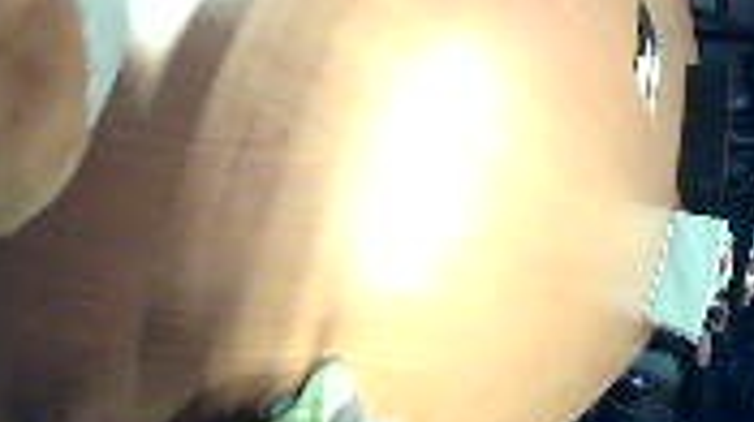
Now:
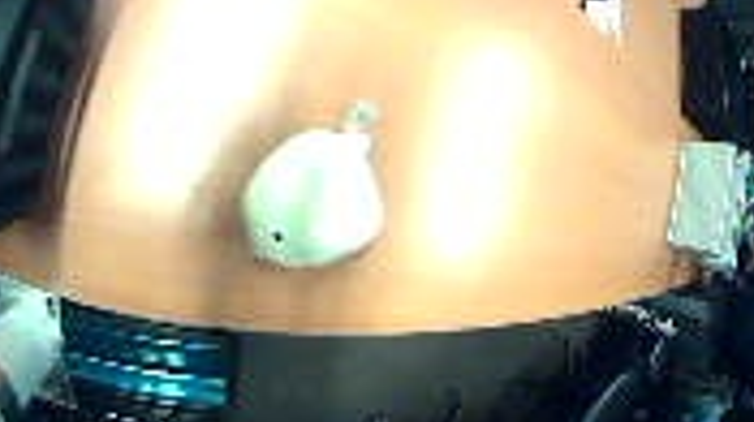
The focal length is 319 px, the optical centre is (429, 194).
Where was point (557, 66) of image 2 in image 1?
[608, 156]
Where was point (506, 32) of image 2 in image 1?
[571, 110]
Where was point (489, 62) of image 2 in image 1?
[547, 166]
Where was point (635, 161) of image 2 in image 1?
[640, 250]
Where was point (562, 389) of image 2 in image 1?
out of view
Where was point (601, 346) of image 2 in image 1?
hidden
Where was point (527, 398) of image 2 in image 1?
out of view
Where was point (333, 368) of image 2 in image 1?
out of view
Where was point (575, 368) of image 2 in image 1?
hidden
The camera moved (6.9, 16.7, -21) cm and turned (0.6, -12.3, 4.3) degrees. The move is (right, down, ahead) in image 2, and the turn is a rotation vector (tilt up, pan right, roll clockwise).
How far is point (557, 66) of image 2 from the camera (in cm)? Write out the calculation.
In image 1: (608, 156)
Lens distortion: too large to triangulate
Depth by eye ~ 53.1 cm
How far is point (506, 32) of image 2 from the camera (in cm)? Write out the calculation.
In image 1: (571, 110)
Lens distortion: too large to triangulate
Depth by eye ~ 46.8 cm
